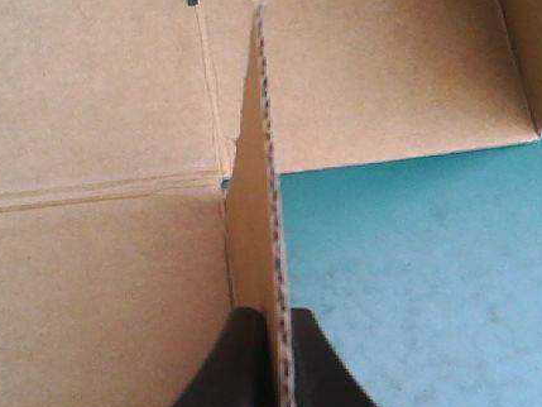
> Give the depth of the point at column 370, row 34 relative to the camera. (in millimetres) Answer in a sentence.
In camera coordinates, the point at column 370, row 34 has a depth of 203 millimetres.
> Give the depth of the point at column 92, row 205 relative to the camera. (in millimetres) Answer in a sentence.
In camera coordinates, the point at column 92, row 205 has a depth of 180 millimetres.
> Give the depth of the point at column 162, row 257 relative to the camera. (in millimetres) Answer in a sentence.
In camera coordinates, the point at column 162, row 257 has a depth of 178 millimetres.
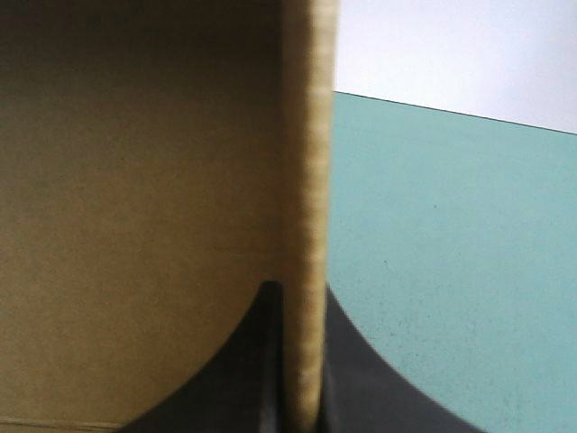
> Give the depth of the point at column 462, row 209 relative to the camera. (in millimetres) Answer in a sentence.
In camera coordinates, the point at column 462, row 209 has a depth of 483 millimetres.
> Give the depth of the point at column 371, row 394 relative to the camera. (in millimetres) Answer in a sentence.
In camera coordinates, the point at column 371, row 394 has a depth of 69 millimetres.
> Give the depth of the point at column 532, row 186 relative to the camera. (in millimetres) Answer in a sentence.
In camera coordinates, the point at column 532, row 186 has a depth of 504 millimetres.
